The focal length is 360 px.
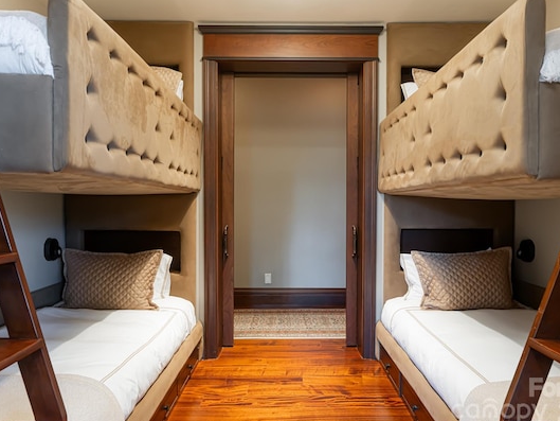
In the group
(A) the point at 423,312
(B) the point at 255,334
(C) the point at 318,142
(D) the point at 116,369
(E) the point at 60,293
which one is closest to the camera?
(D) the point at 116,369

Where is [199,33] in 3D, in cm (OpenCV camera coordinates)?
(-57, -126, 258)

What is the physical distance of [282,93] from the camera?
3.90 m

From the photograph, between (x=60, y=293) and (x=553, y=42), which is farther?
(x=60, y=293)

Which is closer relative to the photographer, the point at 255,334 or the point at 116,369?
the point at 116,369

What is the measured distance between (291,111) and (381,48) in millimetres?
1482

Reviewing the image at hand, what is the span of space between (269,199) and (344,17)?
198cm

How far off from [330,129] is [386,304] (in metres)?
2.11

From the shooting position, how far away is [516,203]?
2478mm

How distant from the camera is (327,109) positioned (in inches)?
152

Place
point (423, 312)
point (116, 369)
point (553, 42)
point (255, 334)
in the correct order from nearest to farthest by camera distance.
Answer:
point (553, 42) < point (116, 369) < point (423, 312) < point (255, 334)

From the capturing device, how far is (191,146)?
7.66 feet

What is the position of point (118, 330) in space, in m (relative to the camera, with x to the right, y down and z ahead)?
(-0.80, 0.59, 1.80)

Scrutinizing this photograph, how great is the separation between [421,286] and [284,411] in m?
1.10

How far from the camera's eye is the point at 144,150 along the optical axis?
1563 millimetres

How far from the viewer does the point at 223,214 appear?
2.76 m

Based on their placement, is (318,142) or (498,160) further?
(318,142)

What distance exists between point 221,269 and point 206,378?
2.45ft

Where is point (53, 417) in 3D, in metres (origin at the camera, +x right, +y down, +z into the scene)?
(-0.64, 0.59, 1.05)

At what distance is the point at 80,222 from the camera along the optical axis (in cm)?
264

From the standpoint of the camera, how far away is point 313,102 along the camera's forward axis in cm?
388

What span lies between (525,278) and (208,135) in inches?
96.2

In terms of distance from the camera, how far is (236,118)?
3.89m
